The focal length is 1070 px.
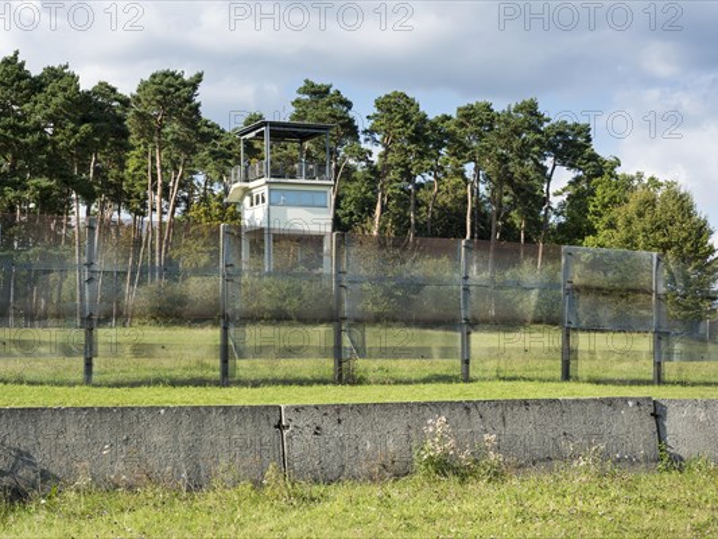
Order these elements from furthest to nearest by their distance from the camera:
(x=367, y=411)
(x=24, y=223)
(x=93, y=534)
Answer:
1. (x=24, y=223)
2. (x=367, y=411)
3. (x=93, y=534)

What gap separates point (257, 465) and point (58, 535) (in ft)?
6.65

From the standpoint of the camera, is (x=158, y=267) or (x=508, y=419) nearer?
(x=508, y=419)

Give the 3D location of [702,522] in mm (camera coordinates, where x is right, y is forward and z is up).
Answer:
(2730, 8518, -2007)

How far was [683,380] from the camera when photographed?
77.1 feet

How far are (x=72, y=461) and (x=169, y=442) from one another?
2.62 ft

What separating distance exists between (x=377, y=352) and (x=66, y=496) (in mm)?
12710

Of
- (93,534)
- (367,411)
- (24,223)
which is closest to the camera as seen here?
(93,534)

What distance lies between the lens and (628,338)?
23.2 metres

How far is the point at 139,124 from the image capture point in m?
74.0

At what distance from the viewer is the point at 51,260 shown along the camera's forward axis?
19.3 metres

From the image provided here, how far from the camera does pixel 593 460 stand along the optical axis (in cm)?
1031

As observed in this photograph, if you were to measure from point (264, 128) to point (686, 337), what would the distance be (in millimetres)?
48966

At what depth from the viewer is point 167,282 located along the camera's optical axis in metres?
19.8

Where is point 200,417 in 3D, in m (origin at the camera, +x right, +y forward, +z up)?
(-1.36, 9.15, -1.26)

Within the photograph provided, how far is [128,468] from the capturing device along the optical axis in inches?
350

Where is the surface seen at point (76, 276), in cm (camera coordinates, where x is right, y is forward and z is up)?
(-511, 1940, -13)

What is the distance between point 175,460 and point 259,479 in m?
0.72

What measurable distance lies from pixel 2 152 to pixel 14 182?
9.88 ft

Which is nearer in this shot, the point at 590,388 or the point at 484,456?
the point at 484,456

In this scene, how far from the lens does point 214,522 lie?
803 centimetres

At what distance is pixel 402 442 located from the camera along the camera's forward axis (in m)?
9.70

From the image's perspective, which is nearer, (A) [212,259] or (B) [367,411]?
(B) [367,411]
